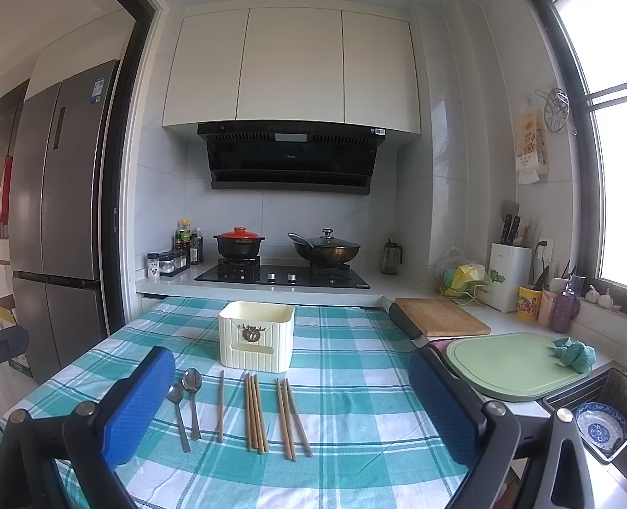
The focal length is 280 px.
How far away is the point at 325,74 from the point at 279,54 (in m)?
0.259

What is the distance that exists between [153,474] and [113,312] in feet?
3.215

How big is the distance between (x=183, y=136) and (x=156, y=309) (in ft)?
3.246

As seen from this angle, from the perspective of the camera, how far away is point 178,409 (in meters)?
0.416

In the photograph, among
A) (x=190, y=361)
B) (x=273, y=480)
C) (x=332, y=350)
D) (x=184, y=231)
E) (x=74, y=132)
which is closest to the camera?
(x=273, y=480)

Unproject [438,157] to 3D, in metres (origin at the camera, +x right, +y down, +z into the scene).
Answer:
(0.570, -0.438, 1.140)

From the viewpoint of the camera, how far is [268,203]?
5.302 feet

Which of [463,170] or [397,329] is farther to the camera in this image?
[463,170]

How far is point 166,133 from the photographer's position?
1.216m

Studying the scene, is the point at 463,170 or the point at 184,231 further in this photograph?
the point at 184,231

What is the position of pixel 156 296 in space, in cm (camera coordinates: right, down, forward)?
(-67.1, 17.7, 107.1)

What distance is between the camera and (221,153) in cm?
138.2

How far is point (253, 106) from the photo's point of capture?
3.858ft

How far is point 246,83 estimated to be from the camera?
1.157m

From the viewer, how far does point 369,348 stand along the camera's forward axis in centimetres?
75.0

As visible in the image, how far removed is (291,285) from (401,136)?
3.062ft

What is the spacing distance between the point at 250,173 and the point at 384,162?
0.795 m

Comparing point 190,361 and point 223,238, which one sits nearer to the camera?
point 190,361

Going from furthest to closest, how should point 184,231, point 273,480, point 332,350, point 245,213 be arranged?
point 245,213
point 184,231
point 332,350
point 273,480

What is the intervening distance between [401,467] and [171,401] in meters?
0.420

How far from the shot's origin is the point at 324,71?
1172 mm

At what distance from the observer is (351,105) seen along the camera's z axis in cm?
120.2

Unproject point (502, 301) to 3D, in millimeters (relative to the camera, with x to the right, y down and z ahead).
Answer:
(721, 168, 886)
